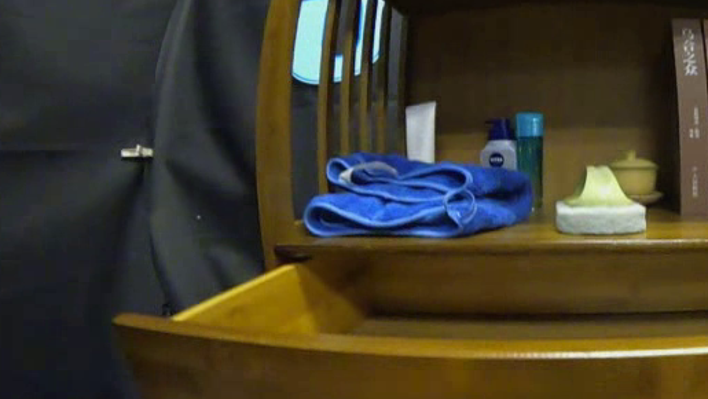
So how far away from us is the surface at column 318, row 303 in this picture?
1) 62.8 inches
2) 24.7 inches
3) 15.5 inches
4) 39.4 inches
3)
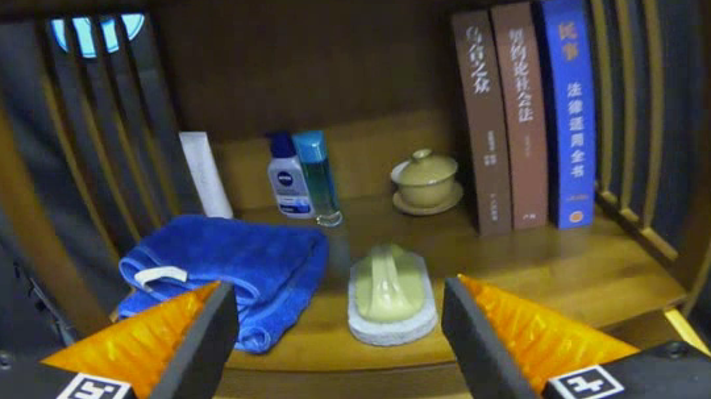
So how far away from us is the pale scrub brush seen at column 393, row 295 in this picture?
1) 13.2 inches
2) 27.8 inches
1)
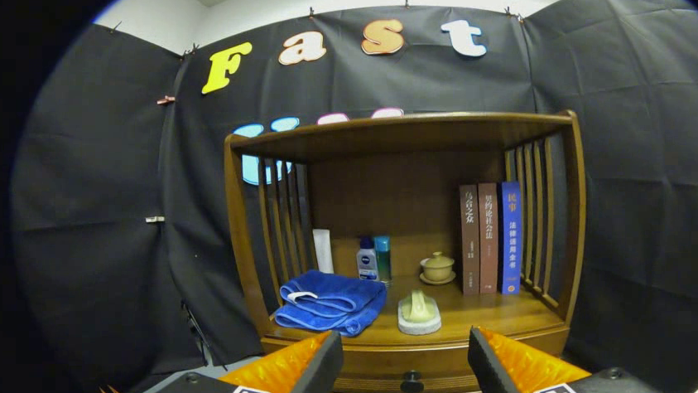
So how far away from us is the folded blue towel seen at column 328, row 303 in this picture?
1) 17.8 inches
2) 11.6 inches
1)
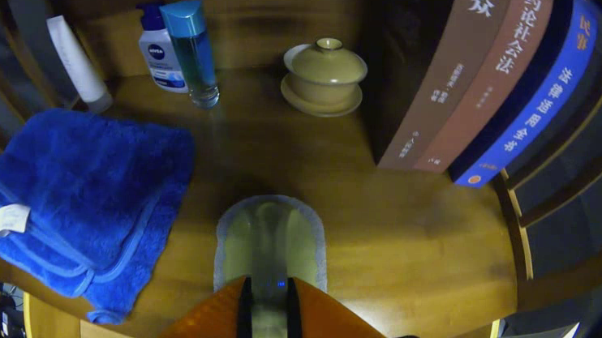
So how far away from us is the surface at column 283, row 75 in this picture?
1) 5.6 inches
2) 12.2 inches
2)
